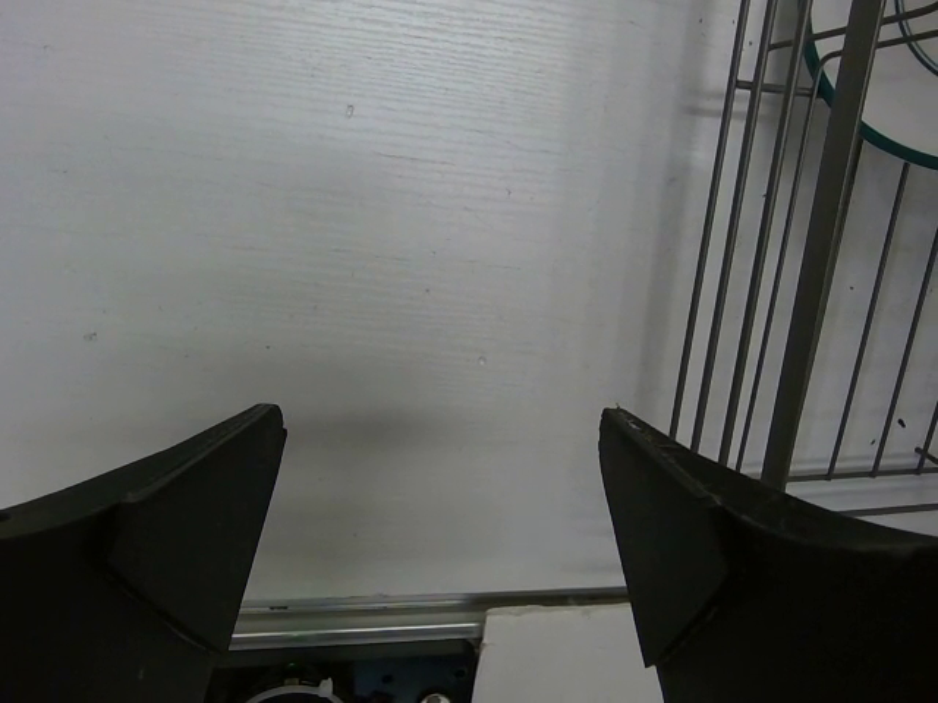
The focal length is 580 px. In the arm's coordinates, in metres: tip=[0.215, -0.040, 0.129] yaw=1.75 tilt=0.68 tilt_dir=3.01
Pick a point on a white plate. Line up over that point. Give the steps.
White plate: pixel (900, 113)
Spot straight below the gripper: (385, 331)
Gap right in the picture ≈ 0.257 m
Gap up in the picture ≈ 0.102 m
Picture right, in the arm's axes = (cos(yaw), sin(yaw)) = (cos(1.75), sin(1.75)) = (-0.178, 0.984)
Picture up, in the arm's axes = (-sin(yaw), cos(yaw)) = (-0.984, -0.178)
Move = gap right × picture right + gap up × picture up = 0.257 × (-0.178, 0.984) + 0.102 × (-0.984, -0.178) = (-0.146, 0.235) m
New position = tip + move = (0.215, -0.040) + (-0.146, 0.235) = (0.069, 0.195) m
Length of the move = √((-0.146)² + 0.235²) = 0.277 m
Lined up to begin with (within 0.02 m)? 0.277 ≥ 0.02, so no
